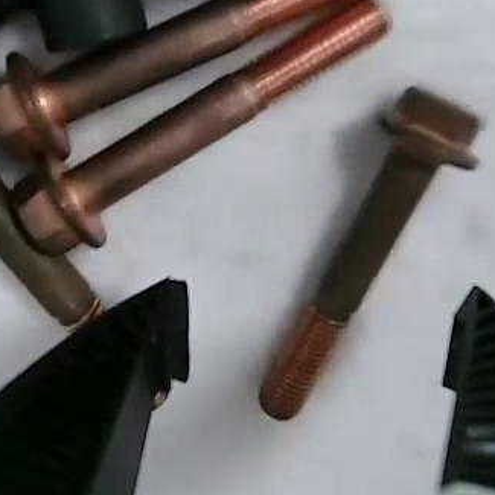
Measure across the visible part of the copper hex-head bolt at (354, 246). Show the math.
Actual size ≈ 6.3 cm
Opposite edges: (276, 356), (456, 105)
Size in the image = √((456 − 276)² + (356 − 105)²) = 309 px
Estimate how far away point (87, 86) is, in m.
0.119
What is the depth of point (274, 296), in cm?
14.2
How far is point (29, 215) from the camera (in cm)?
12.3
